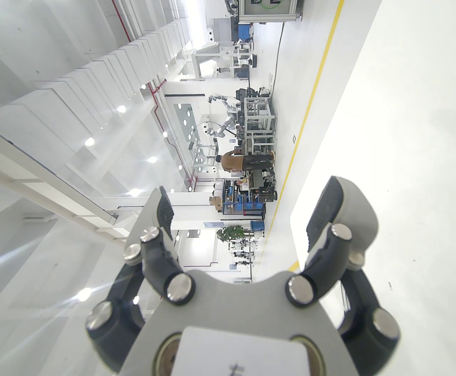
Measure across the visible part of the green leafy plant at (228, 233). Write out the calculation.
Physical size: about 106.4 cm
Edge pixels: (217, 236), (244, 230)
Size in pixels = sqrt((244 - 217)^2 + (236 - 230)^2) = 28 px
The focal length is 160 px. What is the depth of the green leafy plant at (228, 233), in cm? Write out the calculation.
Depth = focal length * physical size / size in pixels = 160 * 106.4 / 28 = 608.0 cm
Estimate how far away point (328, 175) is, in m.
0.476
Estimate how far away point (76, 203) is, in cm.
303.9
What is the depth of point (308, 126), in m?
2.174
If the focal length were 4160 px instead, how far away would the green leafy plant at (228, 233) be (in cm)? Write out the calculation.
Depth = focal length * physical size / size in pixels = 4160 * 106.4 / 28 = 15808.0 cm
